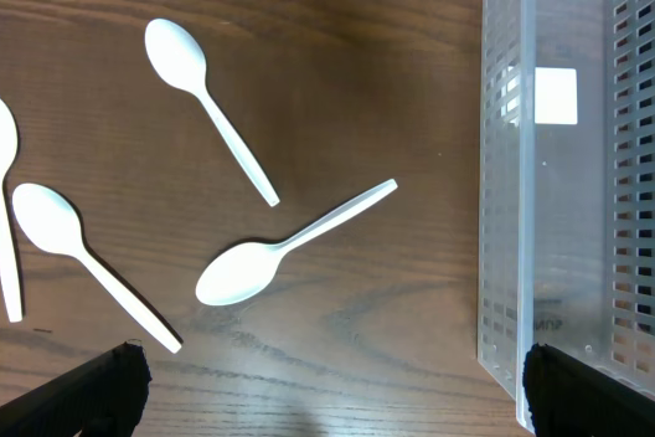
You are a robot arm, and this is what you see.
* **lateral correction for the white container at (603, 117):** right
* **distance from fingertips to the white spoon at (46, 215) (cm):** 29.3
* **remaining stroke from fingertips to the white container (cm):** 25.8
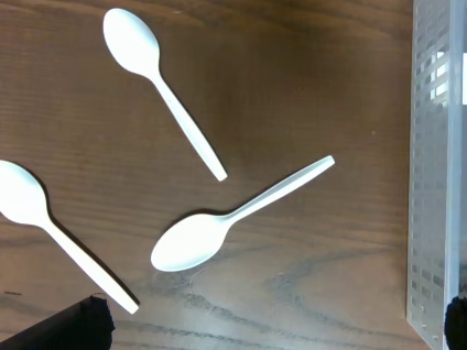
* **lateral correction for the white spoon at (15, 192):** left
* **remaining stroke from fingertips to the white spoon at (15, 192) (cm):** 18.6
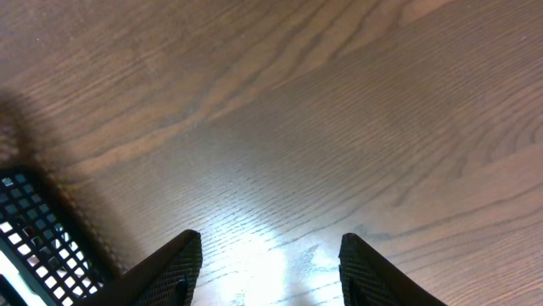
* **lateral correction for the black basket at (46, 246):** left
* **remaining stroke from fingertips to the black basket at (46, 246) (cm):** 12.3
